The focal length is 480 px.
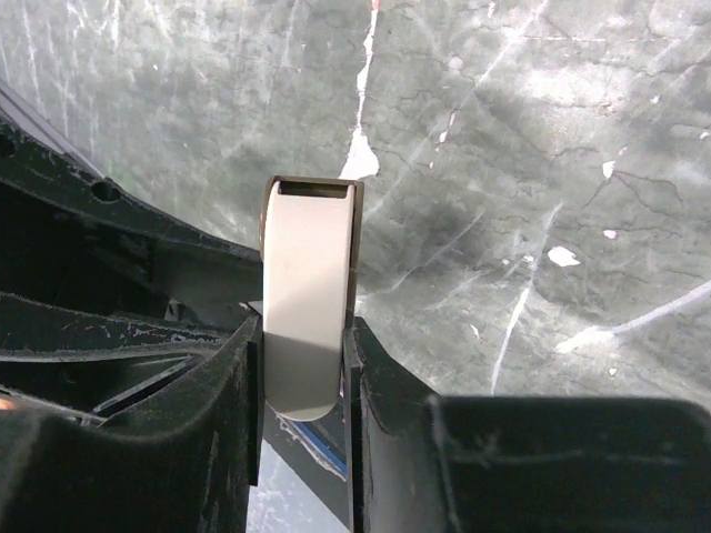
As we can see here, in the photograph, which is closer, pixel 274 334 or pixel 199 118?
pixel 274 334

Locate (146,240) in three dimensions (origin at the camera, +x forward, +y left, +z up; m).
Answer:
(0.159, 0.071, 0.009)

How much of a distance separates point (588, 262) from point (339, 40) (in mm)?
110

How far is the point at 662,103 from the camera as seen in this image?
11.4 centimetres

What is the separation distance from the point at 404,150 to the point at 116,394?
0.417 ft

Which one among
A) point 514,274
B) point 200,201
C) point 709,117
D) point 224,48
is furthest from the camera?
point 200,201

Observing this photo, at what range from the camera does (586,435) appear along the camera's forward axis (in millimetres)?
33

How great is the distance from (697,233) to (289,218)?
99mm

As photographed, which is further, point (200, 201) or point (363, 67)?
point (200, 201)

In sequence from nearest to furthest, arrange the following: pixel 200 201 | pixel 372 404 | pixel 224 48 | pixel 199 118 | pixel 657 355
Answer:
pixel 372 404 < pixel 657 355 < pixel 224 48 < pixel 199 118 < pixel 200 201

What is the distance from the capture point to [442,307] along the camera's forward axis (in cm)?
18.6

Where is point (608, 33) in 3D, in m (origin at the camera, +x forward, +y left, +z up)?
(0.115, -0.059, 0.054)

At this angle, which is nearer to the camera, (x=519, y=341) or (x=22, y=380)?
(x=22, y=380)

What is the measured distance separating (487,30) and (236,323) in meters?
0.135

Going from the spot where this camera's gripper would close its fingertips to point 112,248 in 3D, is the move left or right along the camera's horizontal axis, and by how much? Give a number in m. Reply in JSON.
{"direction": "left", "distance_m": 0.070}

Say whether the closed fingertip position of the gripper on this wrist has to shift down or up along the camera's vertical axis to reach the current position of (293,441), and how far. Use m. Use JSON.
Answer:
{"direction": "down", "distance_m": 0.098}

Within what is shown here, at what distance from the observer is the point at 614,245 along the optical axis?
134mm

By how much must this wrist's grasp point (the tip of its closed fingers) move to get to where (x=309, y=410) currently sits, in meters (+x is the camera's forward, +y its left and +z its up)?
(-0.014, -0.001, -0.022)

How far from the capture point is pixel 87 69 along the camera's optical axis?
1.076 ft

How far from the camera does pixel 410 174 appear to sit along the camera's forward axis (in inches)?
6.74

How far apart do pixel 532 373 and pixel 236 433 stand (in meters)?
0.118

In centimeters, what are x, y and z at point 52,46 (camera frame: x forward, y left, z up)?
(35.5, 23.4, 17.0)

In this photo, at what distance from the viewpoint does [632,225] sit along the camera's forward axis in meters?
0.129

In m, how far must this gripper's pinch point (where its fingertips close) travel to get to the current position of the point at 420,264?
0.057

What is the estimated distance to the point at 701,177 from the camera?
11.4cm

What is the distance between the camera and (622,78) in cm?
11.7
